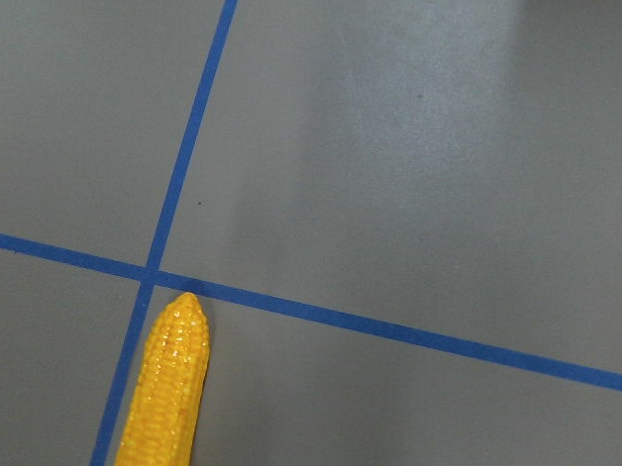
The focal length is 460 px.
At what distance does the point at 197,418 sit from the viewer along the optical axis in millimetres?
298

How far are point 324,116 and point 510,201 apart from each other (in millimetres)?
140

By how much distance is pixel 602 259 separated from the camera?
0.964 feet

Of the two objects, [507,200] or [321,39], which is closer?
[507,200]

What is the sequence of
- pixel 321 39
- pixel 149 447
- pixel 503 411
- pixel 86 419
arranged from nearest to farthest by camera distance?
pixel 149 447, pixel 503 411, pixel 86 419, pixel 321 39

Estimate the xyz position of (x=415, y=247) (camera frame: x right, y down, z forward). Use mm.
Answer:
(70, 10, 306)

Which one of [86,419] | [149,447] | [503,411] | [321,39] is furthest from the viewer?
[321,39]

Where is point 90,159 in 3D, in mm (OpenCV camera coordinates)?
(-163, -54, 337)

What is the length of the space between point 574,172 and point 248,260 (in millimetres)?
228

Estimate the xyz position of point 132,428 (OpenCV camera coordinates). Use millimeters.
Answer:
(-103, 113, 263)

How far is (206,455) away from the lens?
0.293 m

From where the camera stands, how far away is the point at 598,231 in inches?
11.70

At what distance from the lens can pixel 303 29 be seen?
1.119 ft

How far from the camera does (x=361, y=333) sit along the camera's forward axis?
299 mm

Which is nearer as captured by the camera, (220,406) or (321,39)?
(220,406)

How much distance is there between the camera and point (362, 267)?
306mm

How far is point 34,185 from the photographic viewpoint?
338mm

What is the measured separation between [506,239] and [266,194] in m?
0.164

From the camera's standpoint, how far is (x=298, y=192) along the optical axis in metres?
0.319

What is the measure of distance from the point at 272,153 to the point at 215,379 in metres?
0.159

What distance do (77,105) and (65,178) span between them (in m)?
0.058

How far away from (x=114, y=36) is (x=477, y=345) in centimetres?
34.9

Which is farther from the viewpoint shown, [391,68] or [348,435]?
[391,68]
